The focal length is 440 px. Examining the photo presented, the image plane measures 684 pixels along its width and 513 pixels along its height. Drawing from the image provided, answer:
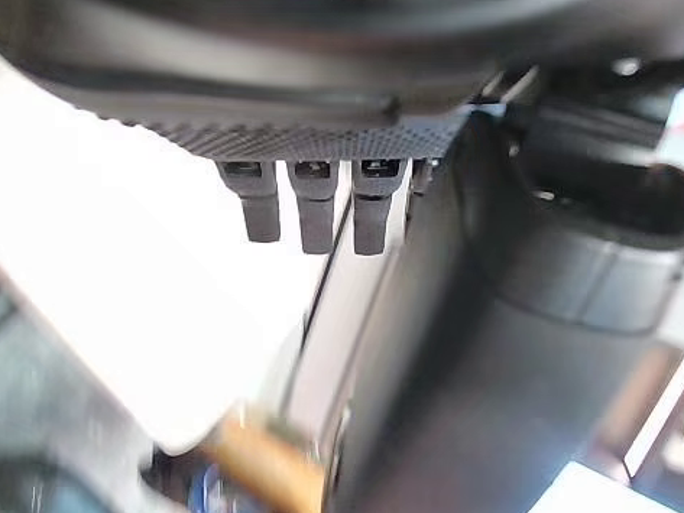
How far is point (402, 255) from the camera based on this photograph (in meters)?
0.076

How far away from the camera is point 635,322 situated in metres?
0.054

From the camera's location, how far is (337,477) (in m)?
0.094

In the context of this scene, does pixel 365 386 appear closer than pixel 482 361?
No

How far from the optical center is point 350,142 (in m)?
0.079

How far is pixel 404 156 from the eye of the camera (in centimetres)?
8.9

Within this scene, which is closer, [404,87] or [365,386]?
[404,87]

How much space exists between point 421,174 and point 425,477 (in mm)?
87

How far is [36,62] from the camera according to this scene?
5.2cm

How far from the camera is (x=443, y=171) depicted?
0.066 metres

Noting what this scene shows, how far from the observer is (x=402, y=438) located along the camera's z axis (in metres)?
0.071

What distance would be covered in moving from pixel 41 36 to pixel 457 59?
0.047m

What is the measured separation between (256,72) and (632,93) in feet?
0.144

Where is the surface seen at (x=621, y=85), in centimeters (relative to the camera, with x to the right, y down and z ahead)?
(3.3, -2.0, 5.3)

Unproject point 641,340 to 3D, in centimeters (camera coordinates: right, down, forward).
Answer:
(3.8, 1.1, 5.6)

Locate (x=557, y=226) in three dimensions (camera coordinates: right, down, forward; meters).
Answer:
(0.024, -0.003, 0.049)

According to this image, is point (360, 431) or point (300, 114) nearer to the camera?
point (300, 114)

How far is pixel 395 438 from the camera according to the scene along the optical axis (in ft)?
0.235

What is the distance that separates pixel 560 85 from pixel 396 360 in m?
0.043

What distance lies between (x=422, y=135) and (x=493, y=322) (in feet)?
0.117

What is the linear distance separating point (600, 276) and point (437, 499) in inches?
1.99
